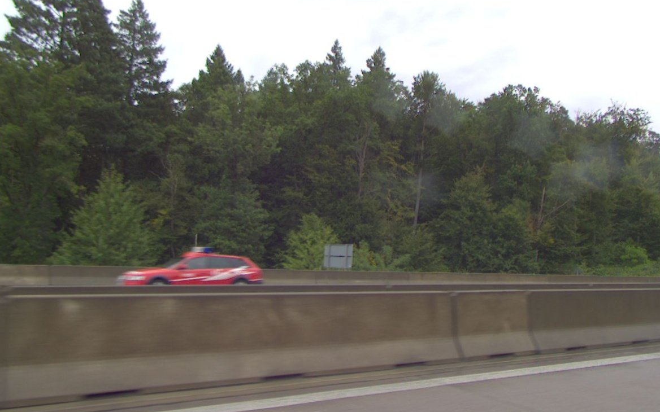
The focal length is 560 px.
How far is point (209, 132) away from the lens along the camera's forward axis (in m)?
51.9

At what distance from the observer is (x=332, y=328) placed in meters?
7.20

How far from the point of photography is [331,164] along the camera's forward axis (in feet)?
213

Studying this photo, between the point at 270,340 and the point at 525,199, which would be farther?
the point at 525,199

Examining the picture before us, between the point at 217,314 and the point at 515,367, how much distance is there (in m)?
4.12

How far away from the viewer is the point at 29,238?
137 ft

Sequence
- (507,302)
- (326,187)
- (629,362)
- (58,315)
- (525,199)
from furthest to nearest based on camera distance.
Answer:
(525,199) → (326,187) → (507,302) → (629,362) → (58,315)

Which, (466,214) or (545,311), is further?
(466,214)

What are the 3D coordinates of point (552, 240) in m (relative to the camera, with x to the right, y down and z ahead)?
(26.63, 4.03, 67.79)

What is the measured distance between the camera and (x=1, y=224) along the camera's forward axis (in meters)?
39.0

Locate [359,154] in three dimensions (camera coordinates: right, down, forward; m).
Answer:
(3.31, -5.71, 65.40)

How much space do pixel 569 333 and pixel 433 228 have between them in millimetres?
63577

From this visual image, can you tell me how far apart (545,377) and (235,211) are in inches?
1719

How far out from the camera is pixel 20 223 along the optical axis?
3983cm

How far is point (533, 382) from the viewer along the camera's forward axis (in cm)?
664

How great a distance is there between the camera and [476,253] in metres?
63.1

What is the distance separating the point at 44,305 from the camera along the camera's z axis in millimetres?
5394

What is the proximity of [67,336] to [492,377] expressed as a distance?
492 centimetres

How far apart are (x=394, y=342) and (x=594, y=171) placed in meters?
80.4

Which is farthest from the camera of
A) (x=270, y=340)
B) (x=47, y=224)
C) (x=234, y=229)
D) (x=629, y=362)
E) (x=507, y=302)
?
(x=234, y=229)

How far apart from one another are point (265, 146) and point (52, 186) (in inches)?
686

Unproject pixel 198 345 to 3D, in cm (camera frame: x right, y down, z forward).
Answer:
(-151, 153, 620)

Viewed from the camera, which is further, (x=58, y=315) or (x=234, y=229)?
(x=234, y=229)
